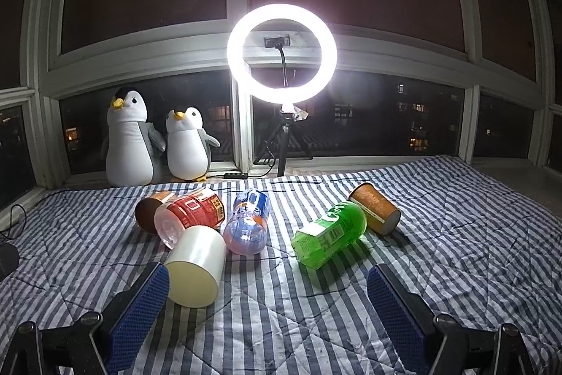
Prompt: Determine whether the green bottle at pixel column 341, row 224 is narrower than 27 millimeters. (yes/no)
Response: no

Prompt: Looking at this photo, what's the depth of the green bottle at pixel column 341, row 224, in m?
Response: 0.372

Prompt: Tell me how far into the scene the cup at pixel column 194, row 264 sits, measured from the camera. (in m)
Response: 0.272

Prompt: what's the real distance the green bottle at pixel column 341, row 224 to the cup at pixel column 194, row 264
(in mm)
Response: 218

